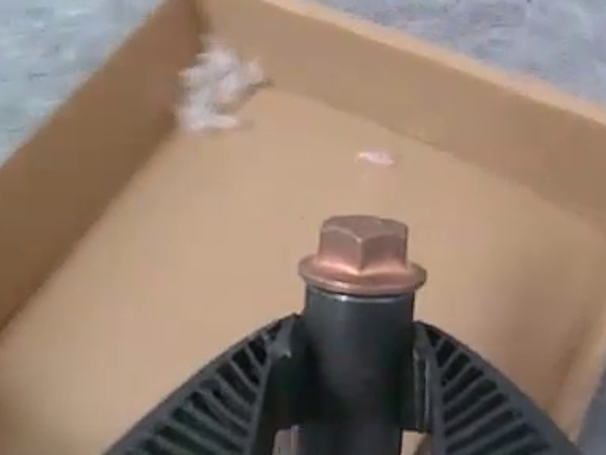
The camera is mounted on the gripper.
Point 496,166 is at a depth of 21.3 centimetres.
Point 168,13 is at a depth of 22.7 centimetres.
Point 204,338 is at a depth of 21.1 centimetres.
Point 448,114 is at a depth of 20.7 centimetres.
